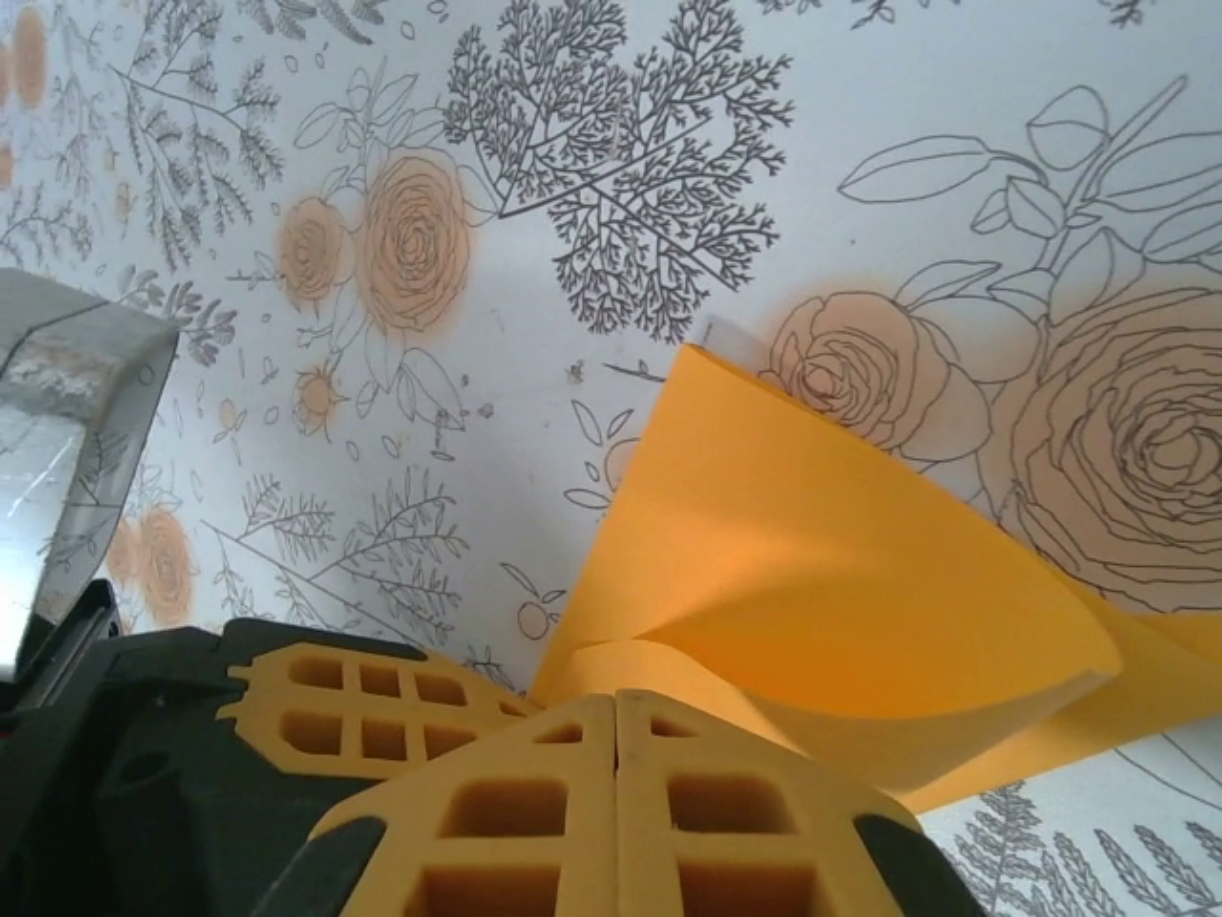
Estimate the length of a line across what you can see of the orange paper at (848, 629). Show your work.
True size ≈ 8.3 cm
Opposite edges: (606, 520), (1108, 746)
Apparent size = sqrt((1108 - 606)^2 + (746 - 520)^2) = 551 px
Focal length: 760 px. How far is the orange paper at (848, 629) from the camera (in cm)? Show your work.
Distance = focal length * true size / apparent size = 760 * 8.3 / 551 = 11.4 cm
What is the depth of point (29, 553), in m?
0.089
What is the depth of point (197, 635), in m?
0.136
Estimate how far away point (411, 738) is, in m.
0.128
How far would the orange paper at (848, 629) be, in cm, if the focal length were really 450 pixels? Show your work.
Distance = focal length * true size / apparent size = 450 * 8.3 / 551 = 6.8 cm
